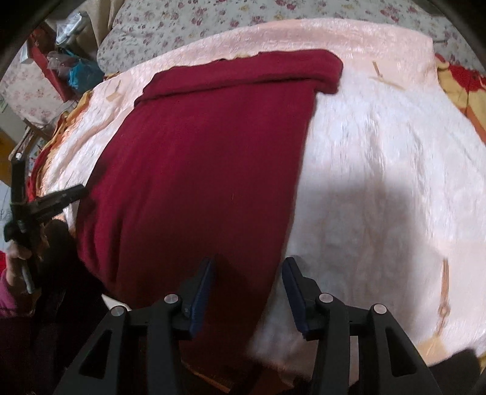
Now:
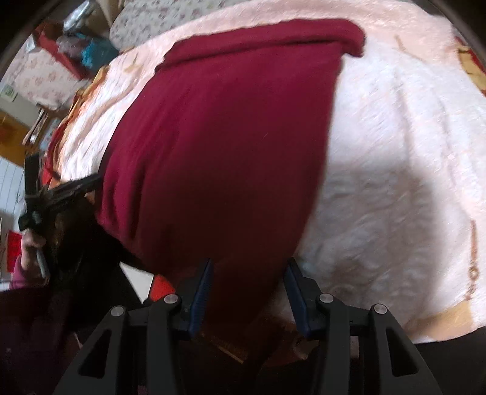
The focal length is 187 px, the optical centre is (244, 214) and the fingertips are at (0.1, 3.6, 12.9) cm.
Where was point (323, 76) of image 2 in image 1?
[296, 120]
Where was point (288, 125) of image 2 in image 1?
[257, 178]
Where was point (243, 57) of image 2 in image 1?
[220, 95]
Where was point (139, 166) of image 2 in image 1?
[117, 213]
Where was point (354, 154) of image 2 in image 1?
[322, 206]
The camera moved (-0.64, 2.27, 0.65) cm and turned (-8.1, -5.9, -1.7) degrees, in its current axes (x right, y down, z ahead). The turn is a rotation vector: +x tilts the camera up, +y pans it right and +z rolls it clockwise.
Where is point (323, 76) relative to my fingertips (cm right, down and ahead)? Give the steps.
Match in image 1: (296, 120)
Lens distortion: too large to triangulate
Depth ≈ 13.5 cm
Right of the camera ≈ 7.8 cm
Down from the camera ≈ -13.5 cm
Offset = (right, down, depth) - fingertips = (7.8, -13.5, 13.5) - (0.1, 3.6, 12.9) = (7.7, -17.1, 0.6) cm
Between the fingers? no
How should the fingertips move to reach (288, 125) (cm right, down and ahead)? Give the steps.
Match in image 1: (257, 178)
Lens distortion: too large to triangulate
Depth ≈ 13.5 cm
Right of the camera ≈ 3.5 cm
Down from the camera ≈ -7.1 cm
Offset = (right, down, depth) - fingertips = (3.5, -7.1, 13.5) - (0.1, 3.6, 12.9) = (3.4, -10.7, 0.6) cm
Between the fingers? no
